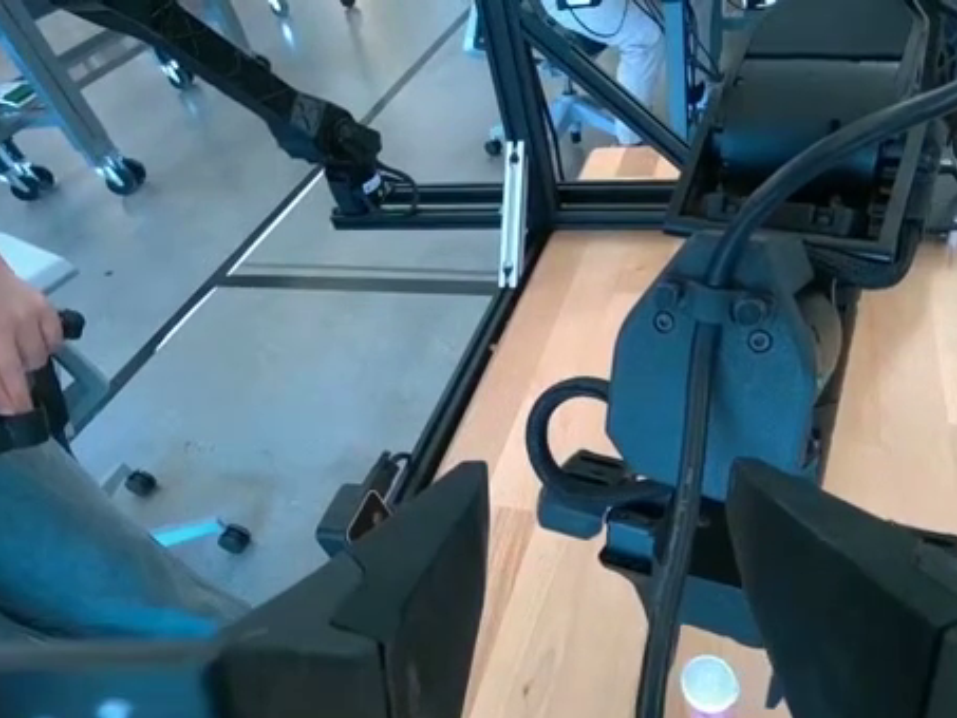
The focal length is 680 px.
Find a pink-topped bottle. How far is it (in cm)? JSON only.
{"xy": [708, 678], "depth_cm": 34.3}
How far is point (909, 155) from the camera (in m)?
0.212
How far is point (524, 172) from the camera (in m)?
0.721
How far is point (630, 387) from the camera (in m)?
0.203
